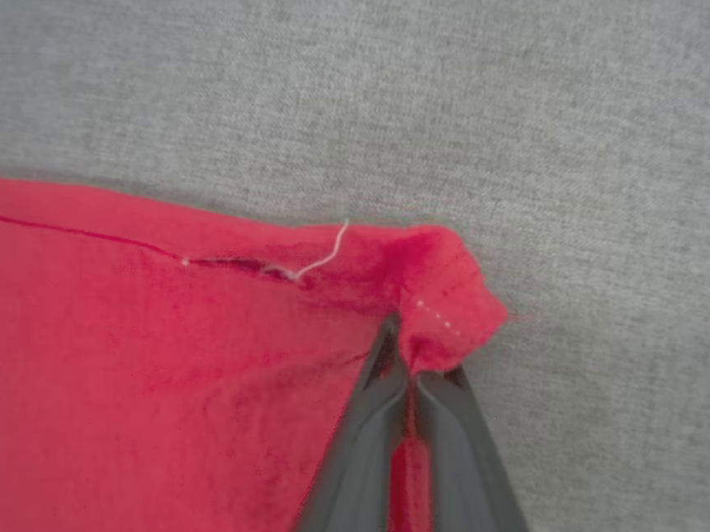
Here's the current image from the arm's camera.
- What's the camera depth reading for point 234,524 (centimeters)?
- 9.7 cm
- how about point 370,21, is it farther than 5 cm from the camera
- yes
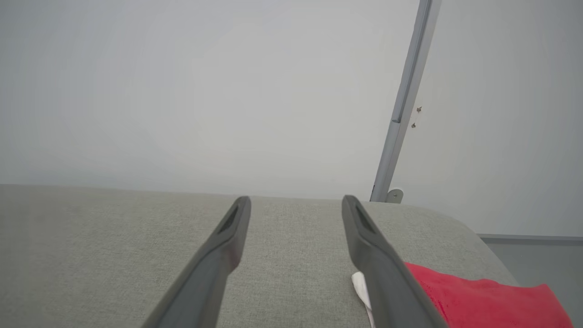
- What's the camera depth reading for the slim grey metal post at 401,114 (centimeters)?
- 51.4 cm
- how about point 308,30, is it farther than 20 cm from the camera
- yes
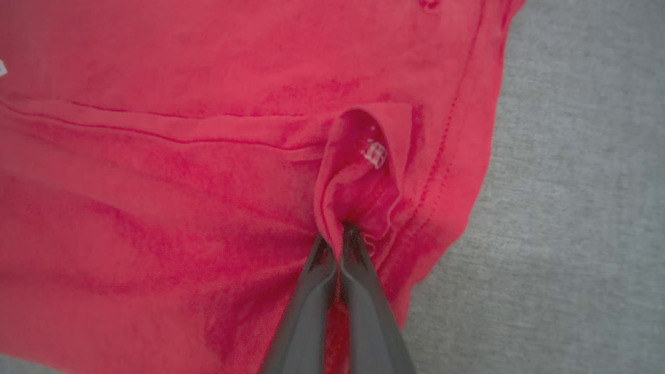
- What's the camera depth reading for the garment at 156,181 (centimeters)?
- 10.2 cm
- how about point 600,208, is it farther than 20 cm from the camera
- no
